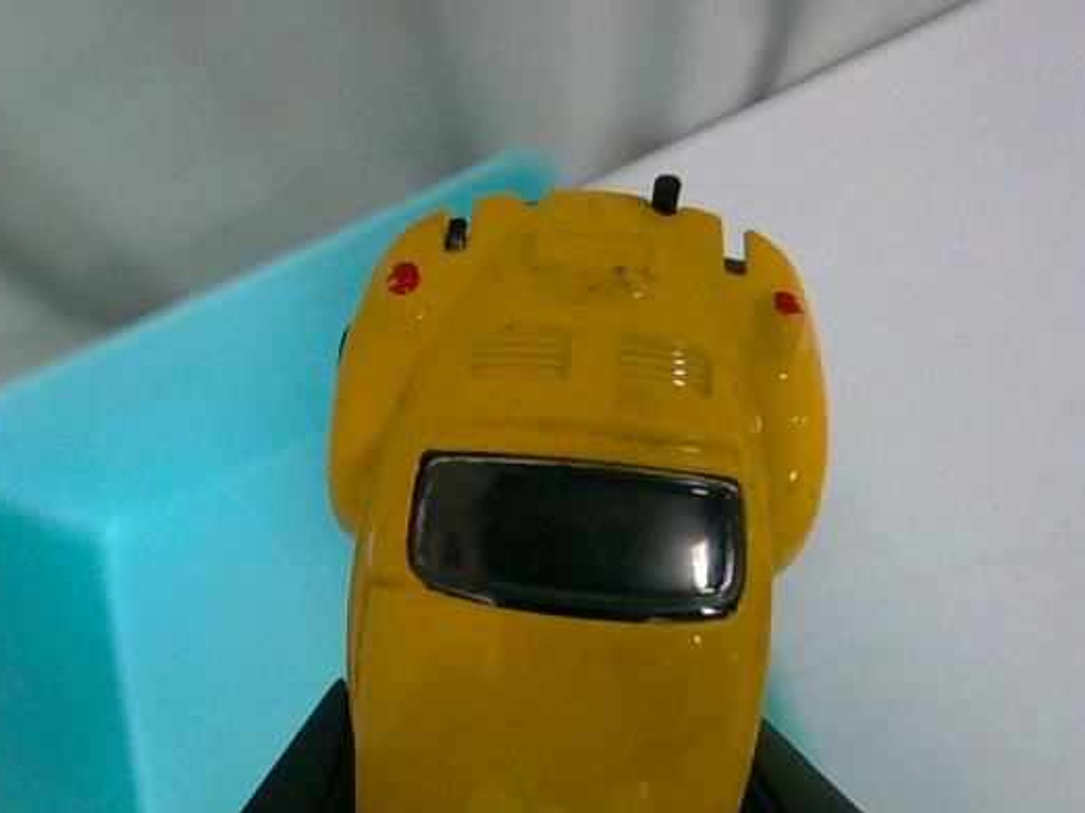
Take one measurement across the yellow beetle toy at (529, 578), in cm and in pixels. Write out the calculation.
Physical size ≈ 3.5 cm
Edges: (354, 578), (772, 578)
Size in the image = 772 - 354 = 418 px
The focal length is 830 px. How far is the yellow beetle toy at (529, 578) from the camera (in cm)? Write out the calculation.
Depth = focal length × physical size / size in the image = 830 × 3.5 / 418 = 6.9 cm
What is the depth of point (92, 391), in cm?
27.7
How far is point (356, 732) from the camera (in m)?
0.073
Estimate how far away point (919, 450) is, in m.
0.289
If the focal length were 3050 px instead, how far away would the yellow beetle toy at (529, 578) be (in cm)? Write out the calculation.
Depth = focal length × physical size / size in the image = 3050 × 3.5 / 418 = 25.5 cm
